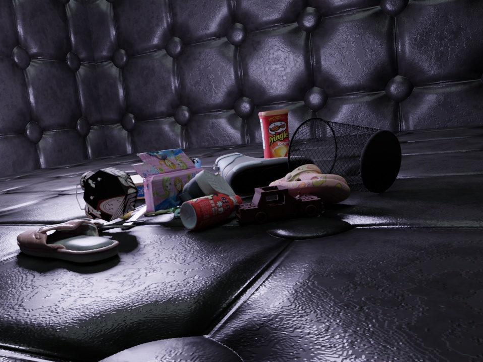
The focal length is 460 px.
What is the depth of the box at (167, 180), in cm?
113.2
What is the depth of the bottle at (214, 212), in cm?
94.4
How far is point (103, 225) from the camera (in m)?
1.016
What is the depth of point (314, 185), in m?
0.980
